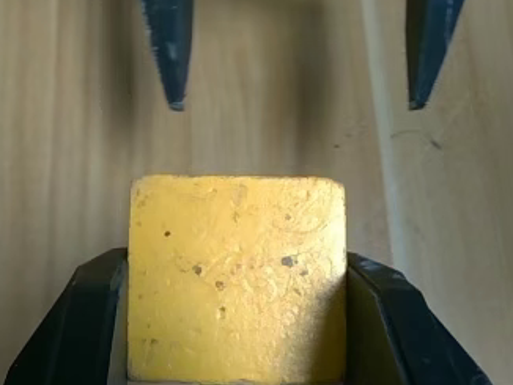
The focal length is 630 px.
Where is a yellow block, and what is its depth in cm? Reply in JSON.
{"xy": [235, 256], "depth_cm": 11.4}
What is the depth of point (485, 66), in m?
0.271
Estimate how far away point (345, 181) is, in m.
0.250
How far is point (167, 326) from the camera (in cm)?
11.4
